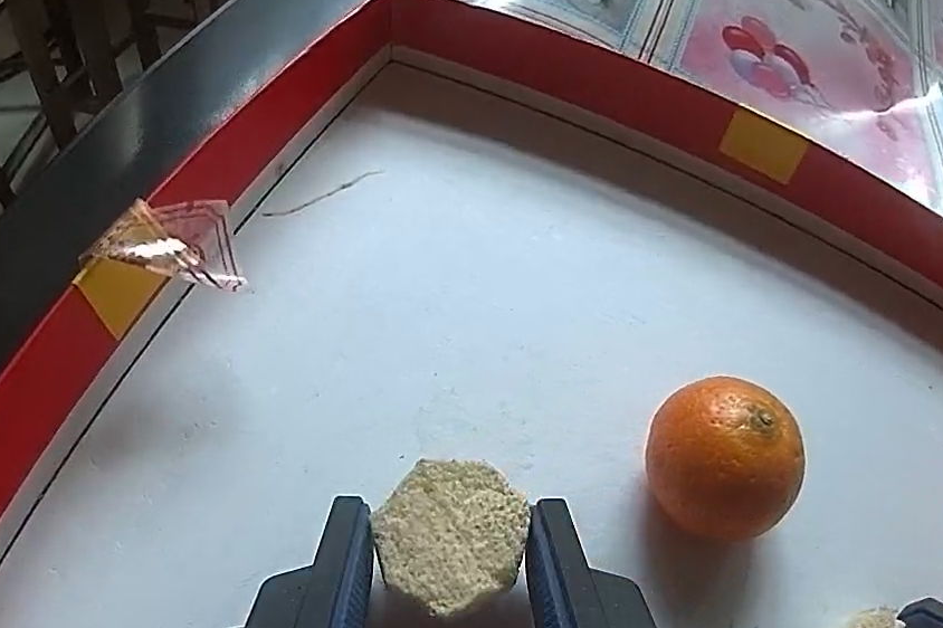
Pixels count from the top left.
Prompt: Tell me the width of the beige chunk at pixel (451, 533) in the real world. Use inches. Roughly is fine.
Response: 1 inch

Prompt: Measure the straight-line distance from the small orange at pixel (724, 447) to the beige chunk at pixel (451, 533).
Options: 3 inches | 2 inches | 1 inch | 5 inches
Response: 2 inches

